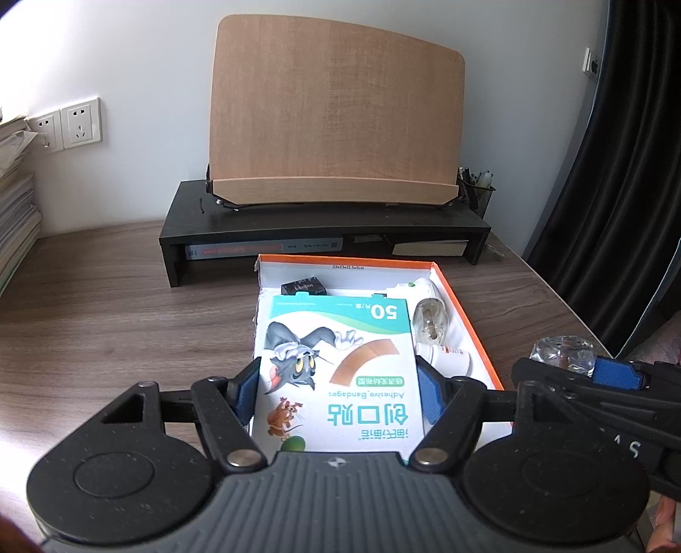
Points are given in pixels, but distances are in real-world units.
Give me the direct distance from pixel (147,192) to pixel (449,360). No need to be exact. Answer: Roughly 56 cm in a straight line.
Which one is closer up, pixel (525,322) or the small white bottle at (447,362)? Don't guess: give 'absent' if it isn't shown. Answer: The closer one is the small white bottle at (447,362).
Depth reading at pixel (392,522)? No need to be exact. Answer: It's 4 cm away.
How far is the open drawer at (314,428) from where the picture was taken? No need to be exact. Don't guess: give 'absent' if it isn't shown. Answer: absent
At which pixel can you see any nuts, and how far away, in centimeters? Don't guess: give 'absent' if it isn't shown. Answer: absent
